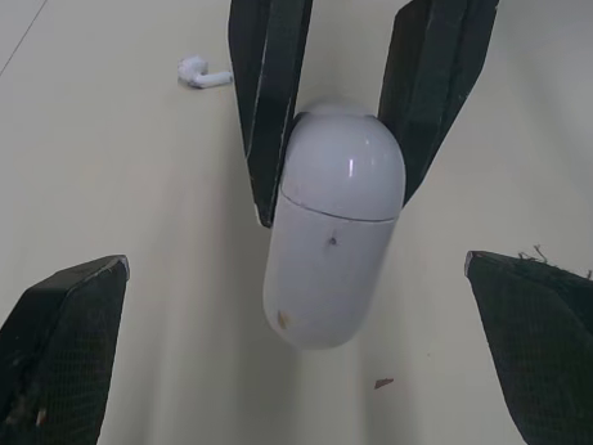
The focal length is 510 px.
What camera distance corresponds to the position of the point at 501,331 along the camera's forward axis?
9.2 cm

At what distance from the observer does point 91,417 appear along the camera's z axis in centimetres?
7.6

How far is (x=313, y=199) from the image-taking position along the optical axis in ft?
0.279

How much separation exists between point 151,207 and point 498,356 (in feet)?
0.567

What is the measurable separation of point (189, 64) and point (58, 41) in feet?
0.362

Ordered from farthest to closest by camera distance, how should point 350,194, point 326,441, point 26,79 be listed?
point 26,79, point 326,441, point 350,194

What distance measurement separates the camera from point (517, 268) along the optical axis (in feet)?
0.291

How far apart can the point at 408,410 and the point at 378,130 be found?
4.41 inches

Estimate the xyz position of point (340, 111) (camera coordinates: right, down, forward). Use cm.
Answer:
(0.8, -2.1, 9.8)

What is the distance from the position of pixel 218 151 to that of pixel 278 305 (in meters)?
0.165

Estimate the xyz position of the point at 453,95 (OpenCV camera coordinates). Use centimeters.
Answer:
(3.0, -2.4, 9.7)

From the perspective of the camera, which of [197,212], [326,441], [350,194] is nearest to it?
[350,194]

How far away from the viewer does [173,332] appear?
191 mm

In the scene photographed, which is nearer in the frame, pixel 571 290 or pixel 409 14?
pixel 571 290

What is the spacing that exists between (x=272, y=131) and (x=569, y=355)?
59 millimetres

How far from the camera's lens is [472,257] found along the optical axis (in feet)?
0.317

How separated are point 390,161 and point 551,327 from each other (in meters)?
0.036

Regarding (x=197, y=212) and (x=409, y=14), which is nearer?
(x=409, y=14)

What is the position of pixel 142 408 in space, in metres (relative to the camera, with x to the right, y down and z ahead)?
(-0.055, 0.066, 0.174)

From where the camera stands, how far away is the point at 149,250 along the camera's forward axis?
0.214 meters

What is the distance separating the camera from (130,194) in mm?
234

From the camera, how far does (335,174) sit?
8.5 cm

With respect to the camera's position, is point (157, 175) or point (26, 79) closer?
point (157, 175)
